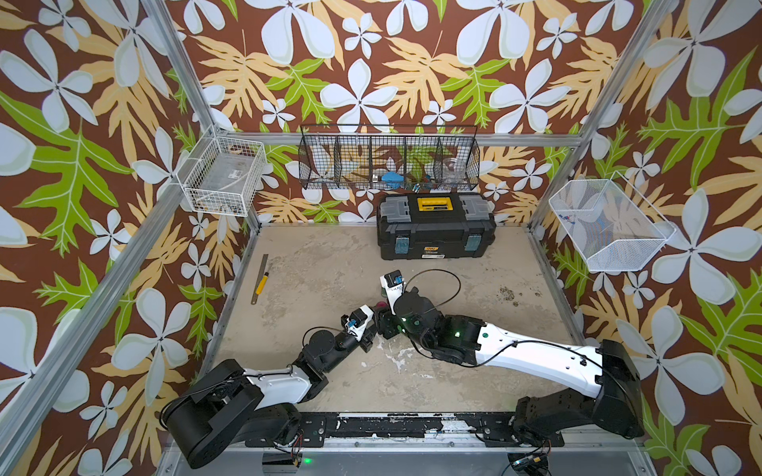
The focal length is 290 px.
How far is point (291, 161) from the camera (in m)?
1.031
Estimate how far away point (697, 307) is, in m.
0.600
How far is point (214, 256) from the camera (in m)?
0.974
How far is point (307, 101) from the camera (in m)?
0.873
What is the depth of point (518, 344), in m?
0.486
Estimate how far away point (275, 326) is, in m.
0.948
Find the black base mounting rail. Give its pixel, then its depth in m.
(496, 429), 0.761 m
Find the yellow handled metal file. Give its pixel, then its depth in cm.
(264, 277), 105.6 cm
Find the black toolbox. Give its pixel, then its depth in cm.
(410, 225), 98.6 cm
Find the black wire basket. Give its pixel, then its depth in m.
(372, 157), 0.988 m
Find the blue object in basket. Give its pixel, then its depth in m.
(394, 180), 0.959 m
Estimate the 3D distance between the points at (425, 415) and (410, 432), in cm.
5.9
